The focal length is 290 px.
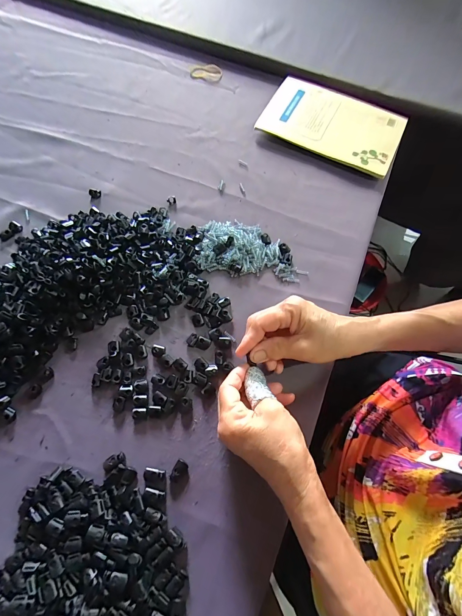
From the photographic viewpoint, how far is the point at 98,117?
47.0 centimetres

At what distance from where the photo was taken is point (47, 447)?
0.980 feet

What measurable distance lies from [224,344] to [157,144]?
0.33 m

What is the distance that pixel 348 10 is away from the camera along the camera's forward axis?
696mm

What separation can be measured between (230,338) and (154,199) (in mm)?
230

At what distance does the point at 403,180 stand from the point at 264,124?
343 mm

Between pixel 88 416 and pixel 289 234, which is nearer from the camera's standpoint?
pixel 88 416

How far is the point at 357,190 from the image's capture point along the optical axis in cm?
42.8

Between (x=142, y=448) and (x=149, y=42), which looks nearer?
(x=142, y=448)

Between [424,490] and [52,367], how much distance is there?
1.234 ft

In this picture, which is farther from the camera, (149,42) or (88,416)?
(149,42)

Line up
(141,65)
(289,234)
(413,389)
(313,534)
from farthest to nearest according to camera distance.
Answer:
1. (141,65)
2. (289,234)
3. (413,389)
4. (313,534)

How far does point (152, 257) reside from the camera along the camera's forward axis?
0.37 m

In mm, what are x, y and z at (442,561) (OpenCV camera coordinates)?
(147, 176, 204)

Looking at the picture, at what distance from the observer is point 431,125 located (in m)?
0.48

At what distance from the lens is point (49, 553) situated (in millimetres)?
259

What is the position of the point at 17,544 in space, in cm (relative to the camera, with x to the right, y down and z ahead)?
(-19.5, 21.5, 26.6)

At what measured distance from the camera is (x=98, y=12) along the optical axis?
562mm

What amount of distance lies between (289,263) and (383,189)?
194 millimetres

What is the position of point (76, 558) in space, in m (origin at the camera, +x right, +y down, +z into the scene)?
(-0.134, 0.217, 0.254)

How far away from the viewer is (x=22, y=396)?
310mm

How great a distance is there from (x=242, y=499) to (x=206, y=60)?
67.9 centimetres

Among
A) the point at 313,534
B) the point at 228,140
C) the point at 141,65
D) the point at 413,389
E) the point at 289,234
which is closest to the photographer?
the point at 313,534
